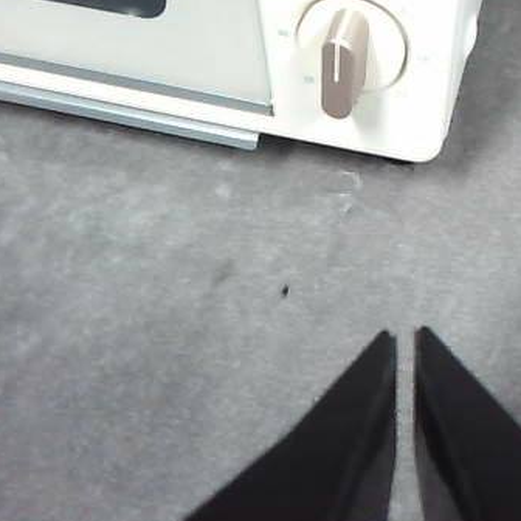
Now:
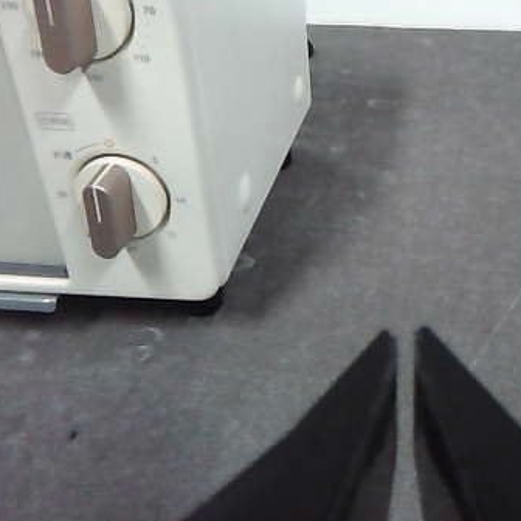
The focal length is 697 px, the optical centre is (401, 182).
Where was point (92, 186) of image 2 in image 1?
[334, 41]
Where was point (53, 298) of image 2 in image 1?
[254, 135]
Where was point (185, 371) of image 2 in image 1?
[391, 231]
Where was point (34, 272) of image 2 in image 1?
[237, 106]
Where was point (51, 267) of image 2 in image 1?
[257, 105]
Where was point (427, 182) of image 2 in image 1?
out of view
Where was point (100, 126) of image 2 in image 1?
out of view
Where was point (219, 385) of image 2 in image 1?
[429, 252]
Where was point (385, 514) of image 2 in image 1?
on the gripper
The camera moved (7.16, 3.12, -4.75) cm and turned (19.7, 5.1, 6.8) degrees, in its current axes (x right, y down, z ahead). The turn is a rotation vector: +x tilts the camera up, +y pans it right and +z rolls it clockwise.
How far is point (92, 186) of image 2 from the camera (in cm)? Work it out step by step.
Match in image 1: (334, 41)
Lens distortion: small
Without the rotation = (334, 41) rotated by (-19.7, -5.1, -6.8) degrees = (269, 295)
Disparity in x = 269 - 92 = 177 px
Pixels from centre = 269 - 401 = -132 px
Depth = (focal length × move right - pixels from centre × move ahead) / disparity = (697 × 7.16 - (-132) × (-4.75)) / 177 = (4990.52 - 627) / 177 = 4363.52 / 177 = 24.7 cm
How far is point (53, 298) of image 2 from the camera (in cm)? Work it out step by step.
Match in image 1: (254, 135)
Lens distortion: small
Without the rotation = (254, 135) rotated by (-19.7, -5.1, -6.8) degrees = (190, 405)
Disparity in x = 190 - 53 = 137 px
Pixels from centre = 190 - 401 = -211 px
Depth = (focal length × move right - pixels from centre × move ahead) / disparity = (697 × 7.16 - (-211) × (-4.75)) / 137 = (4990.52 - 1002.25) / 137 = 3988.27 / 137 = 29.1 cm
